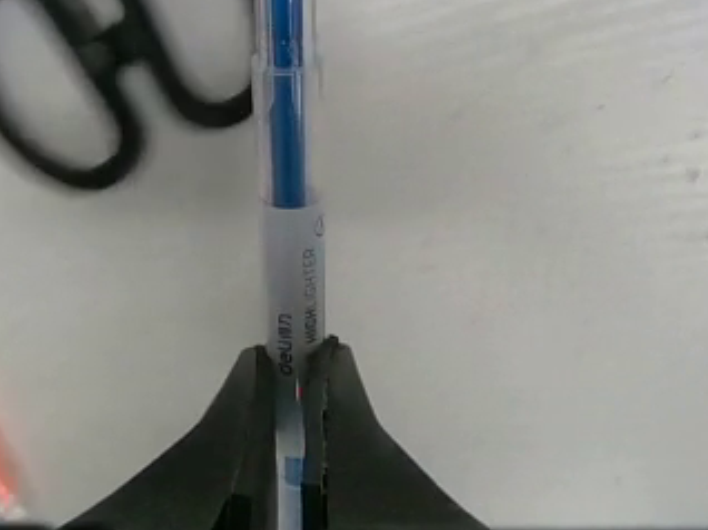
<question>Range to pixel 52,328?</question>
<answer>206mm.</answer>
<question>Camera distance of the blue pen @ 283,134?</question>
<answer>119mm.</answer>
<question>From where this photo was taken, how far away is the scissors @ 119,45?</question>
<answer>171mm.</answer>
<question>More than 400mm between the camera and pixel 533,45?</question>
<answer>No.</answer>
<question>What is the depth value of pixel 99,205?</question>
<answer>192mm.</answer>
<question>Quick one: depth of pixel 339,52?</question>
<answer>176mm.</answer>
